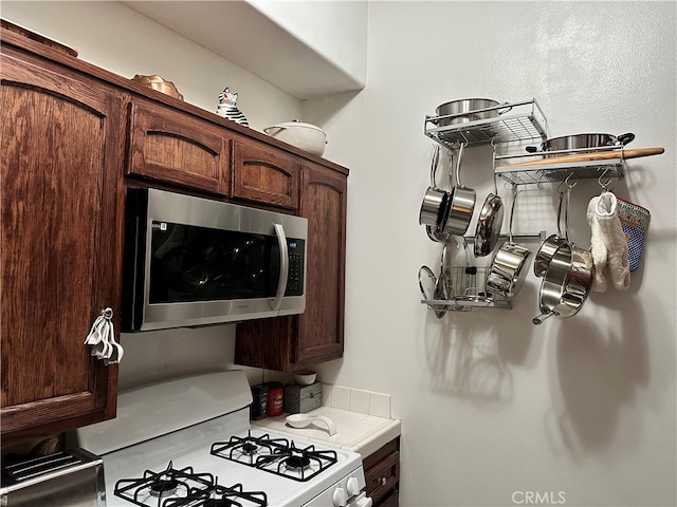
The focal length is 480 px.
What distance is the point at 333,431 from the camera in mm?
1846

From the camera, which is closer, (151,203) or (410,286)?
(151,203)

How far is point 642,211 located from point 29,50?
1.84 metres

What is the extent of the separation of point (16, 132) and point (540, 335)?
1.77m

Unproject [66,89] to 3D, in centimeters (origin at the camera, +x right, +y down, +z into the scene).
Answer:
(-65, -39, 114)

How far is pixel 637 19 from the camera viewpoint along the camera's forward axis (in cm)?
171

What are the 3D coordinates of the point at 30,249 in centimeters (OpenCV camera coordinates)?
(-69, -1, 107)

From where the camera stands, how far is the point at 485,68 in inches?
78.1

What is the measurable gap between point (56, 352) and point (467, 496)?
1.63 meters

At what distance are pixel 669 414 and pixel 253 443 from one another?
144 centimetres

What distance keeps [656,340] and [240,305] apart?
142 cm

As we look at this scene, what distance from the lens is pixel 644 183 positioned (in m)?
1.66

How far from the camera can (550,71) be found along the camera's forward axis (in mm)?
1847

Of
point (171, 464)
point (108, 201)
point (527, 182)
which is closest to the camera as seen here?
point (108, 201)

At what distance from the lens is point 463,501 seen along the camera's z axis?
76.5 inches

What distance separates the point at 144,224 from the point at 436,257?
1218 millimetres

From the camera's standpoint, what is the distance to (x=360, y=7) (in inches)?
86.7

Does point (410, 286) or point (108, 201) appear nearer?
point (108, 201)

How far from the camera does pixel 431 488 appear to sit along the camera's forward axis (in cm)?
201

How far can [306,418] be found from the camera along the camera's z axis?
6.30 ft

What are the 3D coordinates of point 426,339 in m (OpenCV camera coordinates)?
(0.38, 0.37, 2.06)

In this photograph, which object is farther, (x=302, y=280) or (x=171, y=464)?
(x=302, y=280)

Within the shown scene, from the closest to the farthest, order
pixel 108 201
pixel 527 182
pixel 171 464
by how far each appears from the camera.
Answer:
1. pixel 108 201
2. pixel 171 464
3. pixel 527 182
